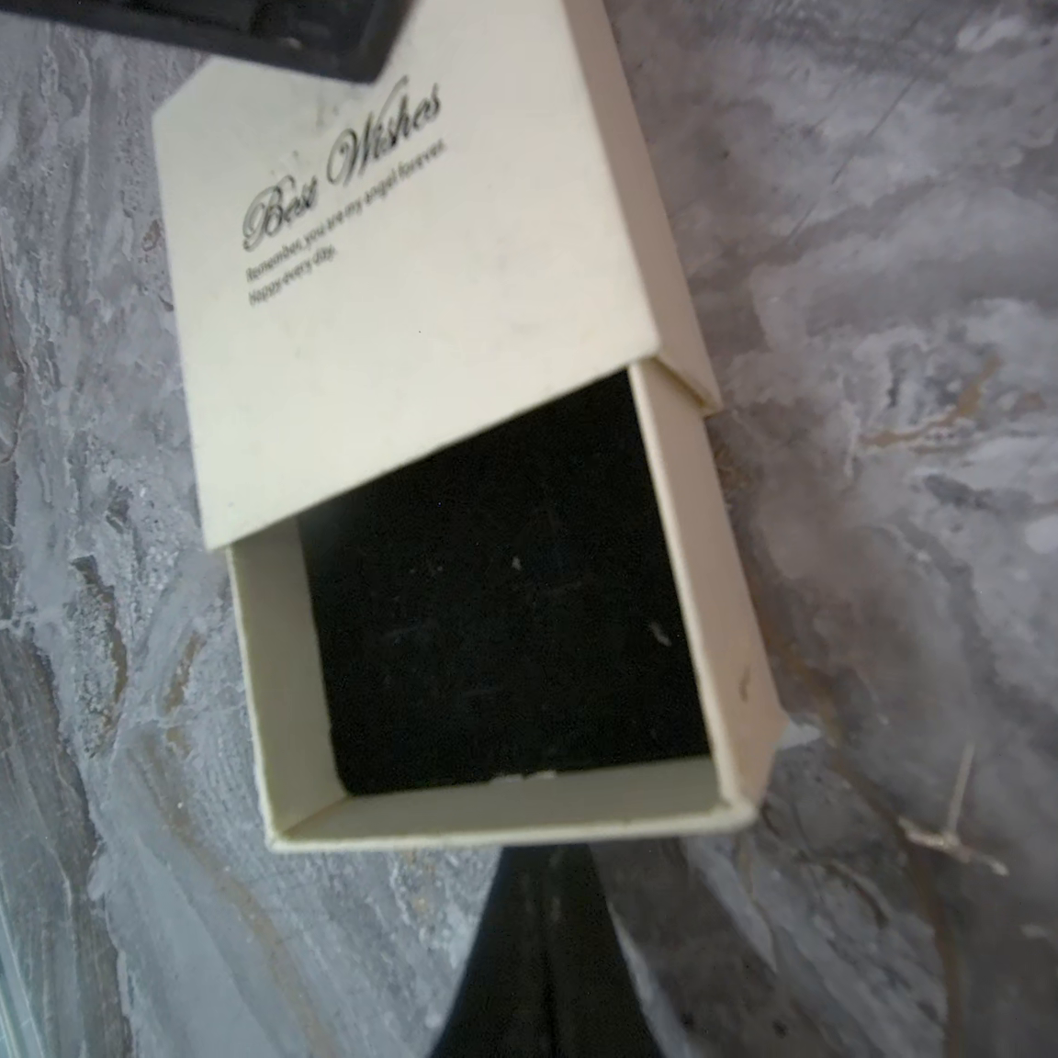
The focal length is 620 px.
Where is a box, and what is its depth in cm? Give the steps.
Position in the image: (452, 389)
Edges: (383, 76), (538, 841)
Apparent size = √((538 − 383)² + (841 − 76)²) = 781 px
Actual size ≈ 10.2 cm
Depth = focal length × actual size / apparent size = 620 × 10.2 / 781 = 8.1 cm
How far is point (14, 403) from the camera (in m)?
0.207
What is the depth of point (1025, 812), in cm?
7.7
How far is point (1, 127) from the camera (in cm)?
22.5
